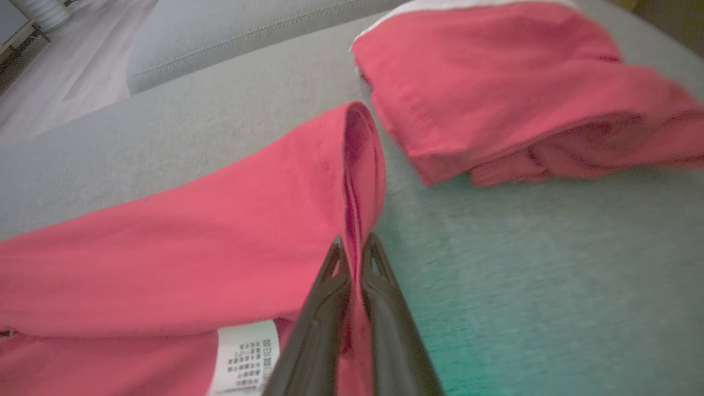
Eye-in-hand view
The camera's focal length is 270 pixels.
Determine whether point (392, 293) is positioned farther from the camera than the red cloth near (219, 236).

no

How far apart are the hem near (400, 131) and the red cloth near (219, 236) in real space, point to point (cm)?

10.5 centimeters

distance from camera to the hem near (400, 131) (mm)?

129 millimeters

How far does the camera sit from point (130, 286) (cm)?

13.6 centimeters

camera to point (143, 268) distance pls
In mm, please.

141 millimeters

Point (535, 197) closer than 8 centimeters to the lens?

no

